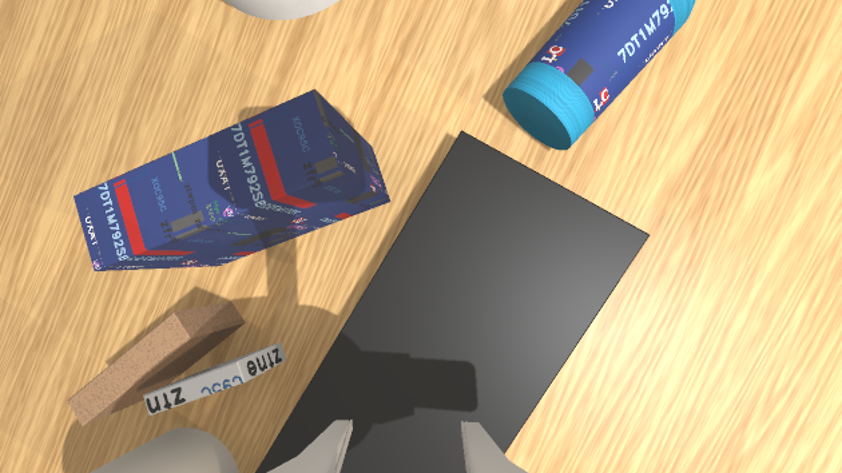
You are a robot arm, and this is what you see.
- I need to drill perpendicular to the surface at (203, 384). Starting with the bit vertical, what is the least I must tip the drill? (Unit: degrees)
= 0
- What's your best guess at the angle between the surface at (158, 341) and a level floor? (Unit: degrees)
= 0
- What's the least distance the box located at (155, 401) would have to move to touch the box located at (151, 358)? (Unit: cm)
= 0.6
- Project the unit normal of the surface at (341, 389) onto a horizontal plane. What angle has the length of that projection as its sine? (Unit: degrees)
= 0
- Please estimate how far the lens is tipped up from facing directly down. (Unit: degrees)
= 9
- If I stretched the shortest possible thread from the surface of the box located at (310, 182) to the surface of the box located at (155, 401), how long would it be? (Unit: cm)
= 5.7
